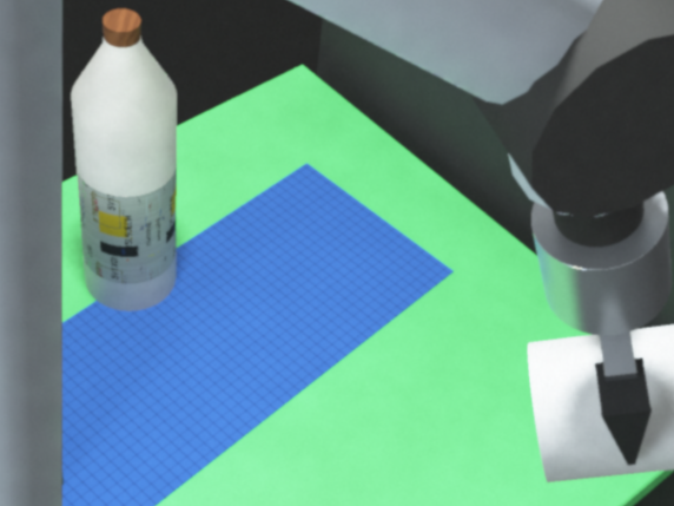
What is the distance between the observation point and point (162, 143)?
1.111 metres

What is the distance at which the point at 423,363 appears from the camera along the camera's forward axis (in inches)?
48.92

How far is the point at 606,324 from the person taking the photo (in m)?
0.671

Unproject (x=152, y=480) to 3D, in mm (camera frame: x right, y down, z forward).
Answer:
(-159, 196, 1127)

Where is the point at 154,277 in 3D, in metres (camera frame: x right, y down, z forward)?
(-0.171, 0.023, 1.228)

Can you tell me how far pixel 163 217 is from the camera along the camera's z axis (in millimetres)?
1179

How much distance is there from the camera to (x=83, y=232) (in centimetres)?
120.6

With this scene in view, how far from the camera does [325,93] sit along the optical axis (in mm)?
1492

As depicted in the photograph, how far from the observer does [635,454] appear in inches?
29.17

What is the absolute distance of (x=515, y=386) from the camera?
123.5cm

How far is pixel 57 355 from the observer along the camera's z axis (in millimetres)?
538

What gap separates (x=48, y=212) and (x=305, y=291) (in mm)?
820

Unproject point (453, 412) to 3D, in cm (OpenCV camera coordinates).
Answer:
(10.7, 14.7, 120.8)

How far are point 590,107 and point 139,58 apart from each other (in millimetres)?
628
